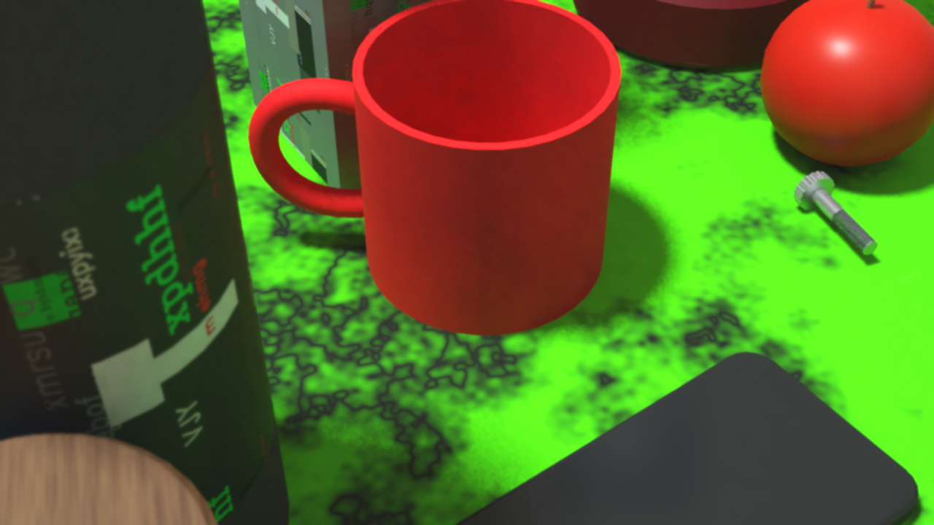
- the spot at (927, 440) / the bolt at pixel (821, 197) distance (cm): 10
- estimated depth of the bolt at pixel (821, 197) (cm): 44
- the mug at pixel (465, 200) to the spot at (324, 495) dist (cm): 9
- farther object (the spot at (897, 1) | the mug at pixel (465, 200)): spot at (897, 1)
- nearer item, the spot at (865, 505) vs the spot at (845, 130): spot at (865, 505)
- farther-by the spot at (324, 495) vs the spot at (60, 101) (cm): 15
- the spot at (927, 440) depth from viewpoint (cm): 37
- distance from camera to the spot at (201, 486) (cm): 29
